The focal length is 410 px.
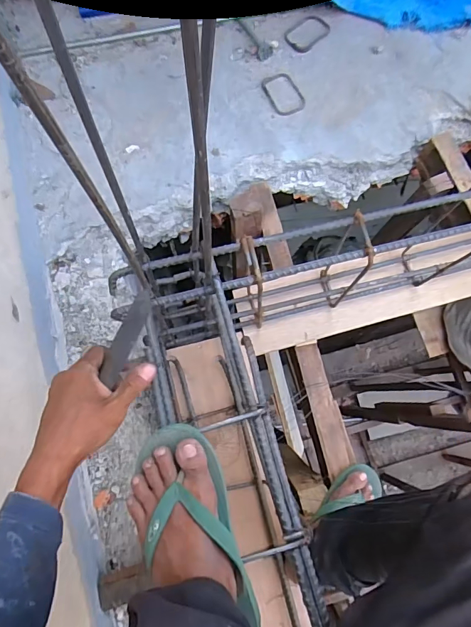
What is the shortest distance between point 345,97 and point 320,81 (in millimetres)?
83

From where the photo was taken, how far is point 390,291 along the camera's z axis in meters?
0.926

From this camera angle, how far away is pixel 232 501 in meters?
0.836

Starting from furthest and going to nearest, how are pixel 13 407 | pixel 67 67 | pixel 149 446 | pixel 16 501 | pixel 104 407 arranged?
pixel 13 407 > pixel 149 446 > pixel 104 407 > pixel 16 501 > pixel 67 67

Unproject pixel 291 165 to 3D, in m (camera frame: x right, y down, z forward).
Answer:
(0.142, -0.376, 1.051)

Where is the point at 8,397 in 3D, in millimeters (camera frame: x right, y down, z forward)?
(-365, 135, 666)

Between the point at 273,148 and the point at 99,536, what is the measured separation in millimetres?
979

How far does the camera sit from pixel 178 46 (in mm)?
1112

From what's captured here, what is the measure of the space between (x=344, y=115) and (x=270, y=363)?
905mm

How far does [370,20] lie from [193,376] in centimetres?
106.8

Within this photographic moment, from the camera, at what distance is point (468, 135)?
3.775 ft

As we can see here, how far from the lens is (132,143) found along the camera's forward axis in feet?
3.553

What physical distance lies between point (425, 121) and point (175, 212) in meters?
0.678

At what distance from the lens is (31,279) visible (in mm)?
892

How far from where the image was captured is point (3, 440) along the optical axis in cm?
62.5

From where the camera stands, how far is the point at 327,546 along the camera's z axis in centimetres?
67.4

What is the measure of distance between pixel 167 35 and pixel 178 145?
317 millimetres

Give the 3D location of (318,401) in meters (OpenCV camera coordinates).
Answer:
(0.178, 0.189, 0.892)

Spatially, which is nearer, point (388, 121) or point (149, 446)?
point (149, 446)

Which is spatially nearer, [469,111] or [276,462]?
[276,462]

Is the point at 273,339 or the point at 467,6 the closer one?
the point at 273,339

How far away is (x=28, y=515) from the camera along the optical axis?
33.1 centimetres

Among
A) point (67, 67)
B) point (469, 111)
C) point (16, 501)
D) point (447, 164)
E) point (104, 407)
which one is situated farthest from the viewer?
point (469, 111)
